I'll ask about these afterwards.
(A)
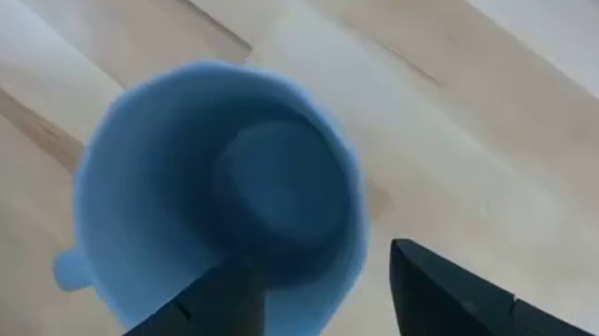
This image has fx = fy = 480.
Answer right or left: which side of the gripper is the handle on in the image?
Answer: left
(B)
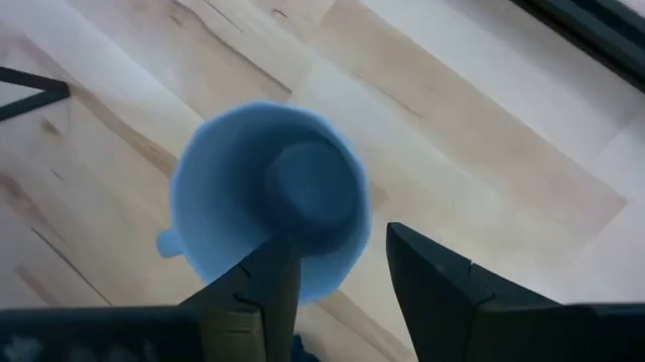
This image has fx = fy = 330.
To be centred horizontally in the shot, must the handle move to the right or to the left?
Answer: right
